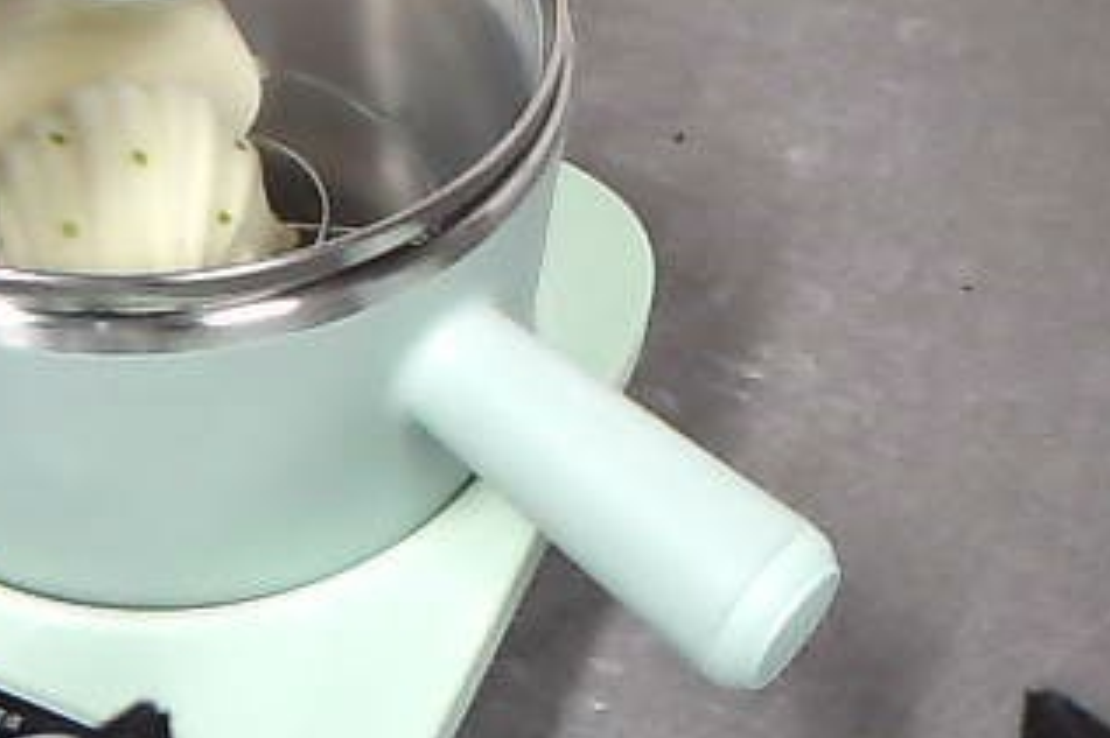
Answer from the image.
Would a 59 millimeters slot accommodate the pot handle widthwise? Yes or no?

Yes

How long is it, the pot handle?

83 millimeters

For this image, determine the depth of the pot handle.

259 millimeters

